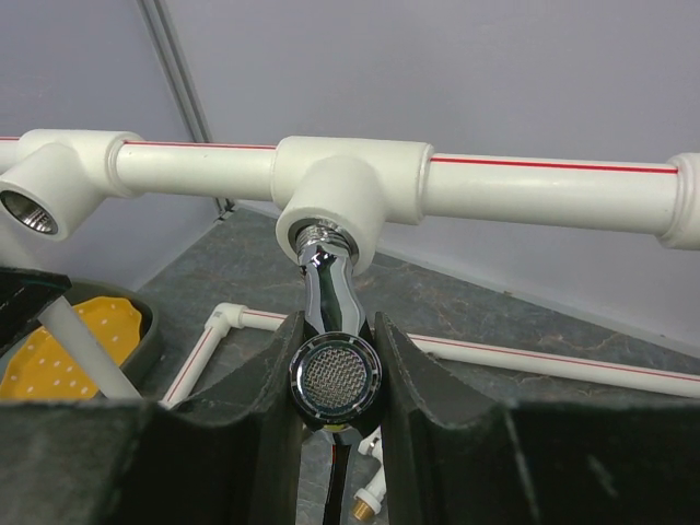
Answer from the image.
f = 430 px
the white pipe at (576, 194) left-right offset (cm):
right by 8.2
